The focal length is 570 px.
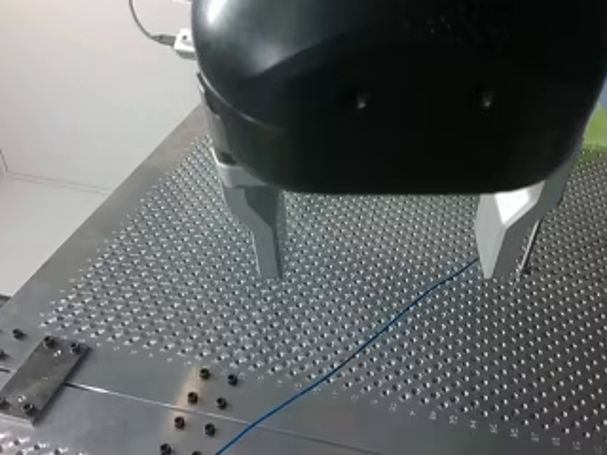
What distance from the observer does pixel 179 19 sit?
160.4cm

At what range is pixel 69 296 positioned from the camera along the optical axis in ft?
2.26

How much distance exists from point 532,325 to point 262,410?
0.33 metres

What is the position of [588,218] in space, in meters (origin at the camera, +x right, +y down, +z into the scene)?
(0.430, -0.013, 0.849)

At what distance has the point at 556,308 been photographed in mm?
693

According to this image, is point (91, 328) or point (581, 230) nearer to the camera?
point (91, 328)

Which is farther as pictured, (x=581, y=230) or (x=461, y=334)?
(x=581, y=230)

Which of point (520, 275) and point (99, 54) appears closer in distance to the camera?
point (520, 275)

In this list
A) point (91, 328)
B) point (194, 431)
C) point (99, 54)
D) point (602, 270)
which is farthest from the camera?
point (99, 54)

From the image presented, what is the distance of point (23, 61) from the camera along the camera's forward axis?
5.984ft

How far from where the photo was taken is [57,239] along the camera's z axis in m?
1.88

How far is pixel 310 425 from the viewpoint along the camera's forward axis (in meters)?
0.55

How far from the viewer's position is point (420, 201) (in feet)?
2.86

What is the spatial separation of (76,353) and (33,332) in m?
0.07

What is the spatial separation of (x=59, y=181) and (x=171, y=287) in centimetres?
156.1

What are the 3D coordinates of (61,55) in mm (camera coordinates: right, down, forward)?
(-714, -508, 1779)

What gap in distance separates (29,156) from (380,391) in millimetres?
1831

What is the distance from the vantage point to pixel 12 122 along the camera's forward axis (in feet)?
6.50

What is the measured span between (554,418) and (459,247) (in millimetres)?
277

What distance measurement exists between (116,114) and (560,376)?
1.60 meters

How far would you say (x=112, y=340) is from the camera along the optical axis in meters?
0.64

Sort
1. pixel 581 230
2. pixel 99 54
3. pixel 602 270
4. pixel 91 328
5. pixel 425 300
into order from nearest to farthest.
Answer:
pixel 91 328 → pixel 425 300 → pixel 602 270 → pixel 581 230 → pixel 99 54

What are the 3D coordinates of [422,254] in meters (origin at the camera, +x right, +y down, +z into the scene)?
(0.160, 0.037, 0.770)
